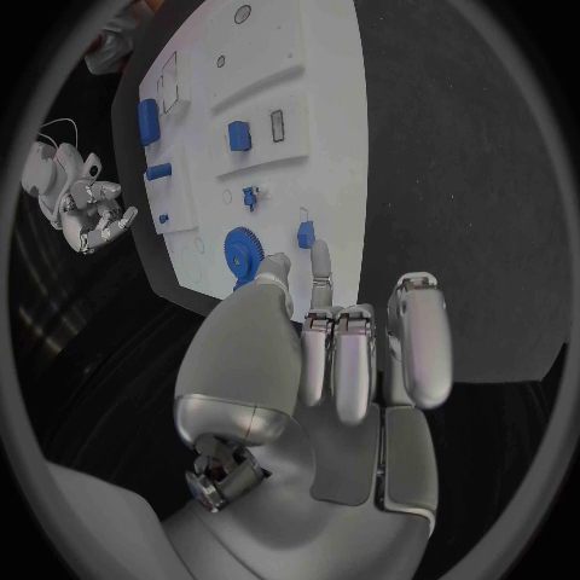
Input: For this image, determine the depth of the spot at <214, 216>. Report lengths in inches.
Output: About 7.9 inches.
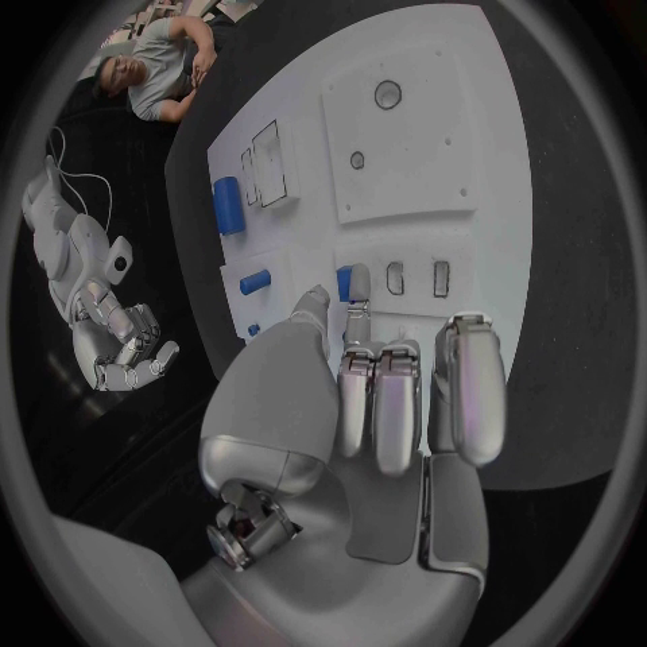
Input: For this image, determine the depth of the spot at <202, 167>. Report lengths in inches.
Output: About 9.4 inches.
